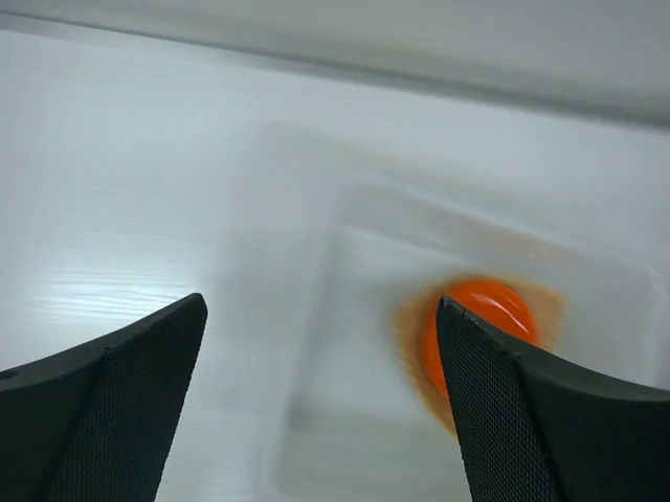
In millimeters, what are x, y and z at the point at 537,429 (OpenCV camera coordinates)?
(36, 31, 72)

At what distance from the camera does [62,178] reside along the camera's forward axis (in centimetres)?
42.2

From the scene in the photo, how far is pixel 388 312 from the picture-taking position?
496 mm

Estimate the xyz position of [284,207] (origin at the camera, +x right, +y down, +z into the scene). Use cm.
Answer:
(-5.9, -5.4, 47.5)

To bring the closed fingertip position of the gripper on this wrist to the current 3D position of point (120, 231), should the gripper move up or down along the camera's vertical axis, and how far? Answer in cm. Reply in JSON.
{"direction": "up", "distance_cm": 4.1}

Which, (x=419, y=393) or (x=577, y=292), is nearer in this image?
(x=419, y=393)

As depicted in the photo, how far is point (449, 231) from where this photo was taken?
1.708ft

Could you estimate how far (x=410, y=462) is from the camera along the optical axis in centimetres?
48.8

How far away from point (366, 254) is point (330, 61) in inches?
9.49

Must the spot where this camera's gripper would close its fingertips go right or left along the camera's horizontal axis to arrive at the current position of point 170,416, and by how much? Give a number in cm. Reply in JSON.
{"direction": "left", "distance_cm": 4.1}

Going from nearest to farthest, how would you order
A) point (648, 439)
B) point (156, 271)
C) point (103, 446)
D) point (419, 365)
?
point (648, 439) < point (103, 446) < point (156, 271) < point (419, 365)

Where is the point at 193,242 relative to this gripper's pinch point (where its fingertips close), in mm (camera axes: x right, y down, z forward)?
(-149, -30, 299)

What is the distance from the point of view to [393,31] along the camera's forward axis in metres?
0.441

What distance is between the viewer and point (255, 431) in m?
0.449

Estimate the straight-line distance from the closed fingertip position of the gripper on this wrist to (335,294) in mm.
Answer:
334

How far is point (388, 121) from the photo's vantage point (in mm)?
521

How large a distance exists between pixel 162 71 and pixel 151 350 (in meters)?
0.446

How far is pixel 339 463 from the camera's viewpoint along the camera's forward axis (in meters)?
0.468

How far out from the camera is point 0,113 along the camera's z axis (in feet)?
1.360

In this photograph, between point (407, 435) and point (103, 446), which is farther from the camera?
point (407, 435)

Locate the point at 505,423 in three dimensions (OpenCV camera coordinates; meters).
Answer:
(0.036, 0.036, 0.087)

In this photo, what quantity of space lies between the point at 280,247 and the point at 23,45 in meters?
0.340

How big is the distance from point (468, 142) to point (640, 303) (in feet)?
1.140

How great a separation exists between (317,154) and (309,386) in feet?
0.889

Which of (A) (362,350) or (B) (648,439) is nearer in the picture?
(B) (648,439)

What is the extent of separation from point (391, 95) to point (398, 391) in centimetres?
37.1

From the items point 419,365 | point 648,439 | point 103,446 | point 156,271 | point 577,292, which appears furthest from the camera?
point 577,292
